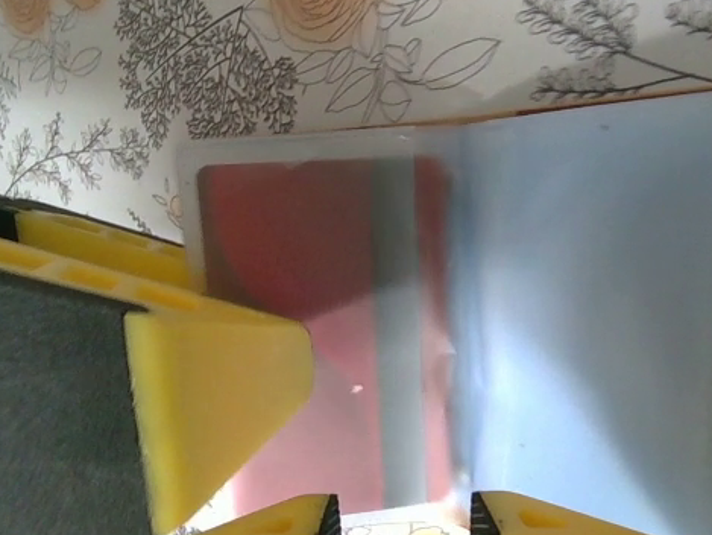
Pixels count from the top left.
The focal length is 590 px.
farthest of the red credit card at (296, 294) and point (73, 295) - The red credit card at (296, 294).
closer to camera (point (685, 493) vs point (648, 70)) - Point (685, 493).
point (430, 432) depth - 139 millimetres.
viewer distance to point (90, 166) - 232 millimetres.
